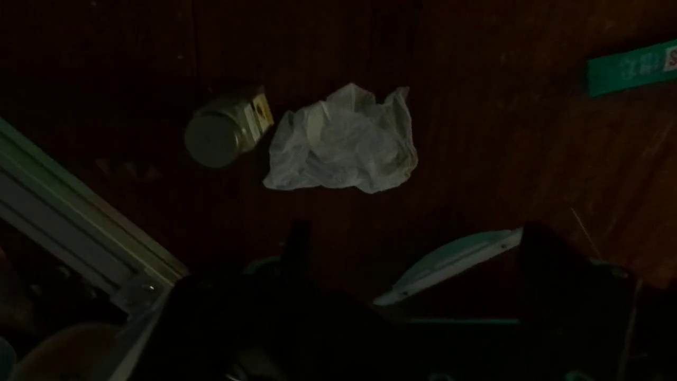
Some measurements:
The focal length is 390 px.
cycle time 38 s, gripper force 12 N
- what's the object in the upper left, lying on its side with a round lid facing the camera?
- a small jar
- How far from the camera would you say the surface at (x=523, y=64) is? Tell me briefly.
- Maybe 13.4 inches.
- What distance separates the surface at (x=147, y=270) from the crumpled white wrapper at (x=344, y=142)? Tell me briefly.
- Estimated: 11.5 inches.
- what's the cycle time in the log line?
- 38 s
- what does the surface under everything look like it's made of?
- It looks like dark reddish-brown wood.
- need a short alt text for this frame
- Dim wrist-camera view of scattered items on a dark surface
